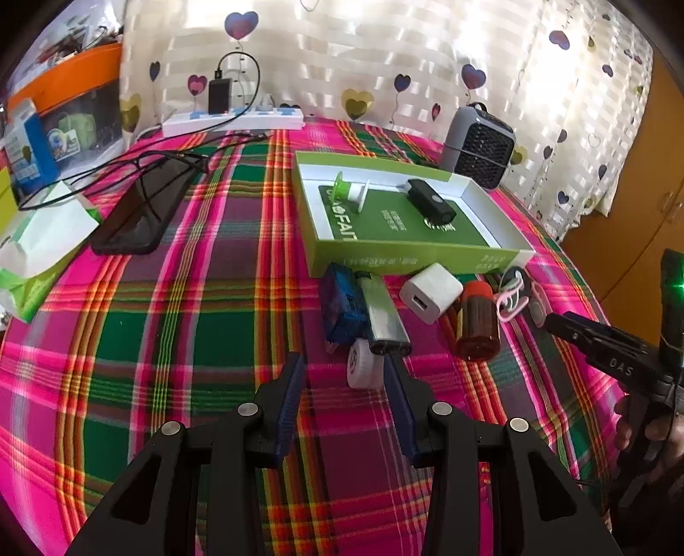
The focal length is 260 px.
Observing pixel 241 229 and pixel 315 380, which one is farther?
pixel 241 229

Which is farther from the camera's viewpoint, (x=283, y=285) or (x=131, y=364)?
(x=283, y=285)

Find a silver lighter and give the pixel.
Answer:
(385,317)

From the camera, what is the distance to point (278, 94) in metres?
0.413

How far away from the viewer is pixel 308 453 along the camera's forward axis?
0.113m

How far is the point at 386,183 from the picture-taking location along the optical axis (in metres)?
0.298

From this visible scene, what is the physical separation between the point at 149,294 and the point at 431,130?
25.37 inches

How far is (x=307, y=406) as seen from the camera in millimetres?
130

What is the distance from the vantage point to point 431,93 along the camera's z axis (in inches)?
17.51

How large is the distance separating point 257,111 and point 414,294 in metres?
0.425

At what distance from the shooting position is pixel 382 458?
11.8cm

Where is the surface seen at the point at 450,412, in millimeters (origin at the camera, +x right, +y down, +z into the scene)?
(35, 39, 72)

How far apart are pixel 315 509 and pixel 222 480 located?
79 mm

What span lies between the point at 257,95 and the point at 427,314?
0.521m

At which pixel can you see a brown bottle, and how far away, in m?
(477,325), 0.152 m

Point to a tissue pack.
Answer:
[39,252]

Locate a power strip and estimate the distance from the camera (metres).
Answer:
(235, 122), 0.351 metres

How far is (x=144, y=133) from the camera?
321 millimetres

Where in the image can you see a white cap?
[361,368]

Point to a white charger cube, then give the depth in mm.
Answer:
(432, 291), 174 mm

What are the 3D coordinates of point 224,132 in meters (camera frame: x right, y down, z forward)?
(-0.194, -0.262, 0.348)

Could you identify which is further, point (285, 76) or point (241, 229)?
point (285, 76)

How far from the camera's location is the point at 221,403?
119 mm
